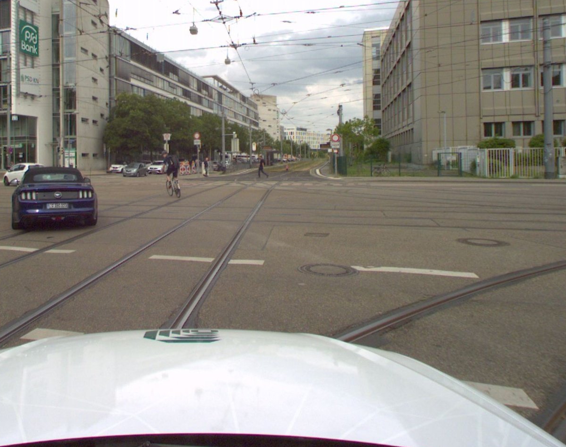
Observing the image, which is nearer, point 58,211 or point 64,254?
point 64,254

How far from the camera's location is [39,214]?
839cm

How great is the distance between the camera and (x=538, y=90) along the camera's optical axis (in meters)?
48.6

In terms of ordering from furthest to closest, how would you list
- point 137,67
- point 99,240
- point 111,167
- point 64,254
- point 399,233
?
point 137,67, point 111,167, point 399,233, point 99,240, point 64,254

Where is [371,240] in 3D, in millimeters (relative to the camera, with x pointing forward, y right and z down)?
(9044, 1484, 264)

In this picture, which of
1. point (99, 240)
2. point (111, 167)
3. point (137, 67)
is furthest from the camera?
point (137, 67)

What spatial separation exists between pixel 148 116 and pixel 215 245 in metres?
51.2

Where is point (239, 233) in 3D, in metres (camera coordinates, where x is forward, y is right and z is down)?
(9.33, -0.93, 0.21)

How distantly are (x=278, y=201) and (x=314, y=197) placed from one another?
1780 mm

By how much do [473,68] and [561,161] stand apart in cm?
1944

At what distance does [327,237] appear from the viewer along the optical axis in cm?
915

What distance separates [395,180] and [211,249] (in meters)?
25.3

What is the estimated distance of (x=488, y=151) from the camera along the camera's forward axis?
3363 cm

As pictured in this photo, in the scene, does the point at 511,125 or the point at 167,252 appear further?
the point at 511,125

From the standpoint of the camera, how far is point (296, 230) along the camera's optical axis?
10094mm

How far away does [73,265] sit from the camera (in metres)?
6.19

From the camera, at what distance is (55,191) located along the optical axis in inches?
339

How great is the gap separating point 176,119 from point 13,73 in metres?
25.9

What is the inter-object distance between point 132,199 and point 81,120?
39.2 meters

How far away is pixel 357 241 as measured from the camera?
8.97 m

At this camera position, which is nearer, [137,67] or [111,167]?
[111,167]

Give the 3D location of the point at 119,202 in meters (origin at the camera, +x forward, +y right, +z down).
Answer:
(15.79, -5.96, -0.67)

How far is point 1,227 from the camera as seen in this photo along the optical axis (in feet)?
30.9
